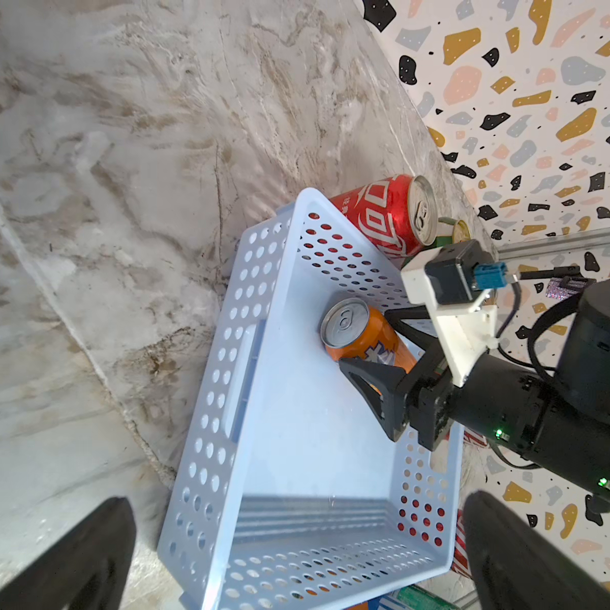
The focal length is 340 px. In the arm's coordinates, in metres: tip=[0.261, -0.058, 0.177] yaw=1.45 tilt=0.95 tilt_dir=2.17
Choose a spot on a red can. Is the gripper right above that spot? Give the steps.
Red can: pixel (381, 211)
Spot straight below the gripper: (100, 426)
Offset right in the picture ~ 0.163 m
Offset up in the picture ~ 0.145 m
Picture right, in the arm's axes = (cos(yaw), sin(yaw)) = (cos(1.45), sin(1.45)) = (0.121, 0.993)
Picture up, in the arm's axes = (-sin(yaw), cos(yaw)) = (-0.993, 0.121)
Move = offset right * picture right + offset up * picture up = 0.163 * (0.121, 0.993) + 0.145 * (-0.993, 0.121) = (-0.124, 0.179) m
New position = tip + move = (0.261, -0.058) + (-0.124, 0.179) = (0.137, 0.121) m
Length of the move = sqrt((-0.124)**2 + 0.179**2) = 0.218 m
Lined up (within 0.02 m)? 0.218 >= 0.02, so no
